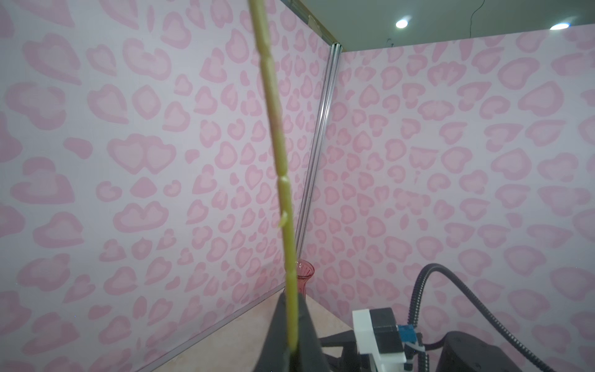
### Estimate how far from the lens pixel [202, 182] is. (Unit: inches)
21.5 in

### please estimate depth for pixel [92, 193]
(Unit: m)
0.387 m

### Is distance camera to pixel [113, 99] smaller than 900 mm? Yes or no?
Yes

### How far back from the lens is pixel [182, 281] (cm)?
56.4 cm

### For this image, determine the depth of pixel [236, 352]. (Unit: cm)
59.5 cm

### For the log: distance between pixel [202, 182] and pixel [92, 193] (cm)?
21.3 cm

